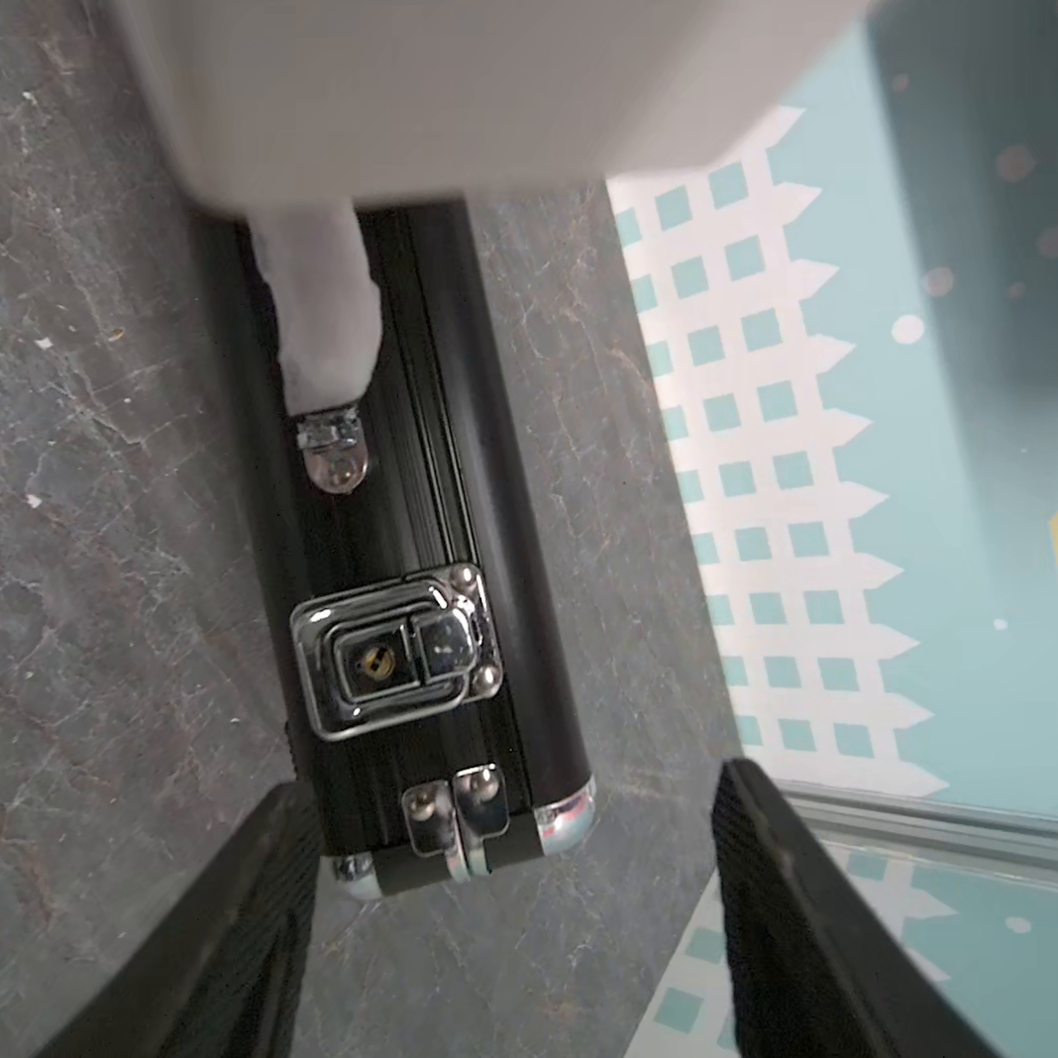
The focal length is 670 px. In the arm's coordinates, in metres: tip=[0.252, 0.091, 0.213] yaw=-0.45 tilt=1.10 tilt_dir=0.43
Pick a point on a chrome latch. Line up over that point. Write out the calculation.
Chrome latch: pixel (395, 648)
Going straight down, the gripper lands at: (24, 736)
Gap right in the picture ≈ 0.017 m
Gap up in the picture ≈ 0.025 m
Picture right, in the arm's axes = (cos(yaw), sin(yaw)) = (cos(-0.45), sin(-0.45)) = (0.900, -0.435)
Picture up, in the arm's axes = (-sin(yaw), cos(yaw)) = (0.435, 0.900)
Move = gap right · picture right + gap up · picture up = 0.017 · (0.900, -0.435) + 0.025 · (0.435, 0.900) = (0.026, 0.015) m
Goal = tip + move = (0.252, 0.091) + (0.026, 0.015) = (0.278, 0.106) m
Distance to move = √(0.026² + 0.015²) = 0.030 m
Lined up before moving (within 0.02 m)? 0.030 ≥ 0.02, so no
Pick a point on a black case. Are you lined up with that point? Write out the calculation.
Black case: pixel (435, 511)
Going straight down, the gripper lands at: (24, 736)
Gap right in the picture ≈ 0.019 m
Gap up in the picture ≈ 0.052 m
Picture right, in the arm's axes = (cos(yaw), sin(yaw)) = (cos(-0.45), sin(-0.45)) = (0.900, -0.435)
Picture up, in the arm's axes = (-sin(yaw), cos(yaw)) = (0.435, 0.900)
Move = gap right · picture right + gap up · picture up = 0.019 · (0.900, -0.435) + 0.052 · (0.435, 0.900) = (0.040, 0.039) m
Goal = tip + move = (0.252, 0.091) + (0.040, 0.039) = (0.292, 0.130) m
Distance to move = √(0.040² + 0.039²) = 0.056 m
Lined up (within 0.02 m)? 0.056 ≥ 0.02, so no
